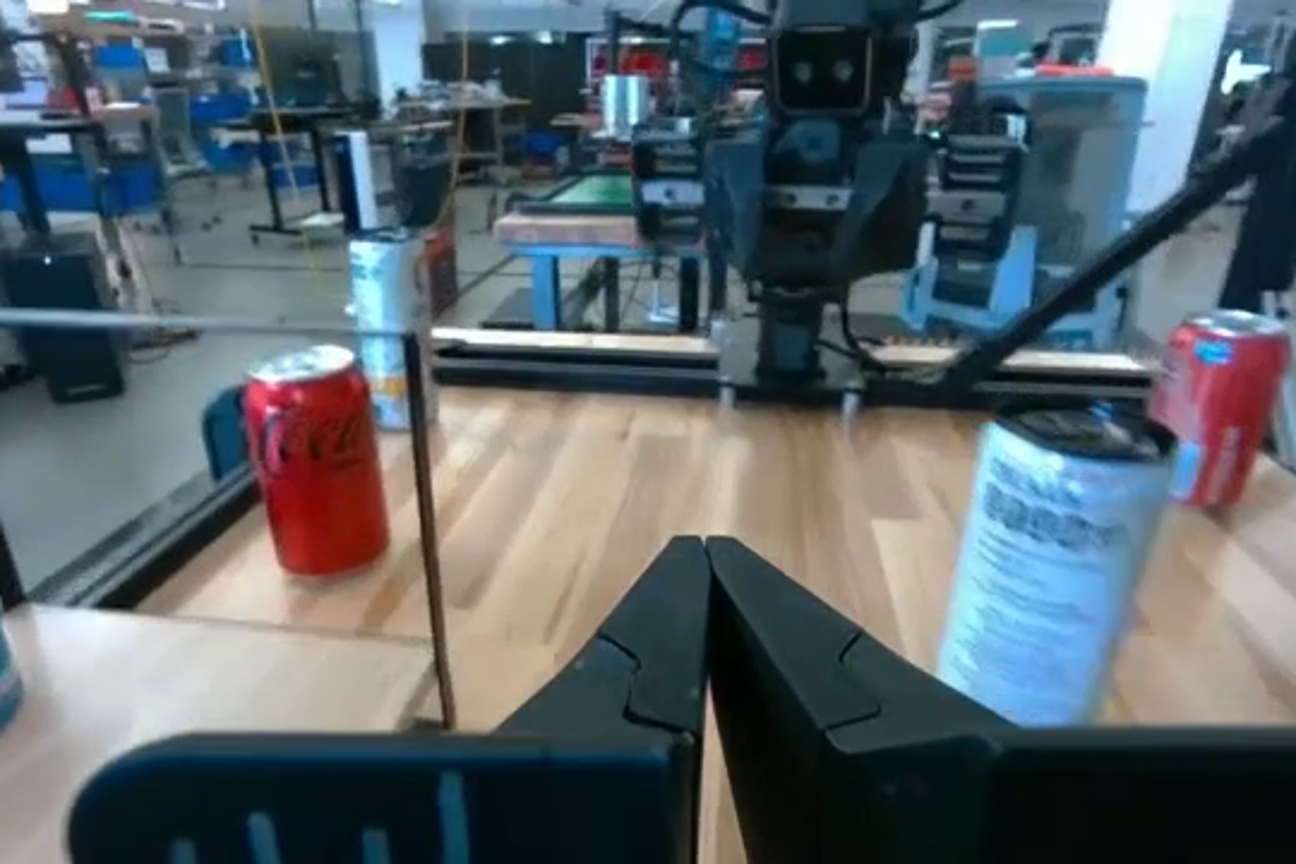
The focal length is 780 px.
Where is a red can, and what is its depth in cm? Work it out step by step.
Pixel: (308, 392)
Endpoints: (297, 351), (334, 574)
Size in the image = √((334 - 297)² + (574 - 351)²) = 226 px
True size ≈ 12.6 cm
Depth = focal length × true size / size in the image = 780 × 12.6 / 226 = 43.5 cm
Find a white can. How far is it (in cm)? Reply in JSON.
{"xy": [1071, 488], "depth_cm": 23.3}
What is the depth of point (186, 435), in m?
2.809
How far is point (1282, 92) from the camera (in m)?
0.553
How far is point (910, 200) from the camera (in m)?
0.361
